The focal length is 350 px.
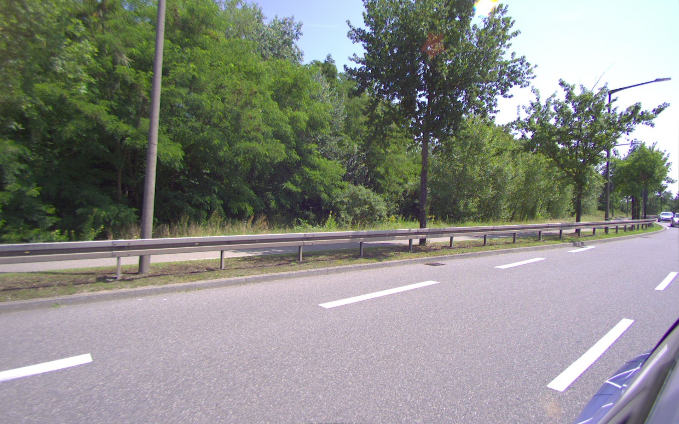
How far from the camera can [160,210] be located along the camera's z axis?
14.3 m

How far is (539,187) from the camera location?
26474 millimetres

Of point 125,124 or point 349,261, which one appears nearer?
point 349,261

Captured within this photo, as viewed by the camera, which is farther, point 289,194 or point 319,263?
point 289,194

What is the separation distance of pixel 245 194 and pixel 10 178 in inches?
301

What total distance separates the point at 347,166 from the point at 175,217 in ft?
36.9

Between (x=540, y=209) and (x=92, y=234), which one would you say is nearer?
(x=92, y=234)

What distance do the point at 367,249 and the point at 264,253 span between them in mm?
3235

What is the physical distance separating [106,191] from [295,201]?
27.8 feet

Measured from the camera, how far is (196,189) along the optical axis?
15.1 m

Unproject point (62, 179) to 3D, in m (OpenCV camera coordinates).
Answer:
(-8.86, -0.90, 11.42)

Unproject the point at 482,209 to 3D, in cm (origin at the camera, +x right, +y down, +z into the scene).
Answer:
(1030, 9, 2444)

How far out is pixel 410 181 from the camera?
24.5 meters

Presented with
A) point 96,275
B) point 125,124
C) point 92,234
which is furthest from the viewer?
point 125,124

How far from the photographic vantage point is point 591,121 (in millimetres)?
18591

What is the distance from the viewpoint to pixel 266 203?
19.9m

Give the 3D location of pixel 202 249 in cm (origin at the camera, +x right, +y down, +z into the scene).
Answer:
(-276, 83, 729)

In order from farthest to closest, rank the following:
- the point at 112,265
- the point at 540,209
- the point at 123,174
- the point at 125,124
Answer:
the point at 540,209 > the point at 123,174 > the point at 125,124 > the point at 112,265

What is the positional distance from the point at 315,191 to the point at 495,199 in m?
13.7

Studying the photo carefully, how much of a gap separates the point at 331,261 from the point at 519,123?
15351mm

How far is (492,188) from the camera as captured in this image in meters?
25.7

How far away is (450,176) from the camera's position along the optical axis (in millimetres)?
24068

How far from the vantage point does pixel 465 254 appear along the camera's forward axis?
1124cm
